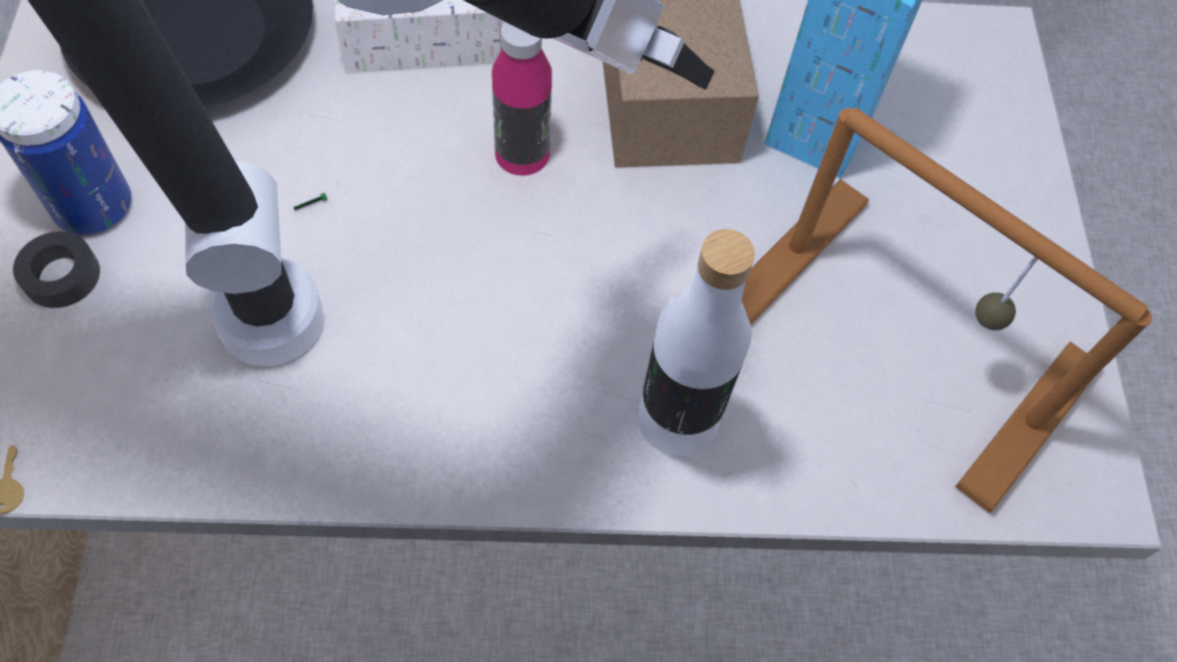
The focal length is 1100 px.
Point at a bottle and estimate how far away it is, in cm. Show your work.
Pixel: (699, 349)
Opposite edges: (655, 331), (745, 353)
Span in the image = sqrt((745 - 655)^2 + (353 - 331)^2) = 93 px
Actual span ≈ 5.8 cm
Distance from the camera = focal length * actual span / span in the image = 1100 * 5.8 / 93 = 68.6 cm
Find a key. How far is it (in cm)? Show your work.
Pixel: (10, 485)
Opposite edges: (11, 445), (11, 511)
Span in the image = 511 - 445 = 66 px
Actual span ≈ 4.8 cm
Distance from the camera = focal length * actual span / span in the image = 1100 * 4.8 / 66 = 80.0 cm
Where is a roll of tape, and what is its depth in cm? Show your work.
Pixel: (48, 254)
Opposite edges: (35, 237), (77, 302)
Span in the image = sqrt((77 - 35)^2 + (302 - 237)^2) = 77 px
Actual span ≈ 6.2 cm
Distance from the camera = focal length * actual span / span in the image = 1100 * 6.2 / 77 = 88.6 cm
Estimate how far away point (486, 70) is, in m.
0.97
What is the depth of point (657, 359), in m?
0.71
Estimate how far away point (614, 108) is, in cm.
90.5
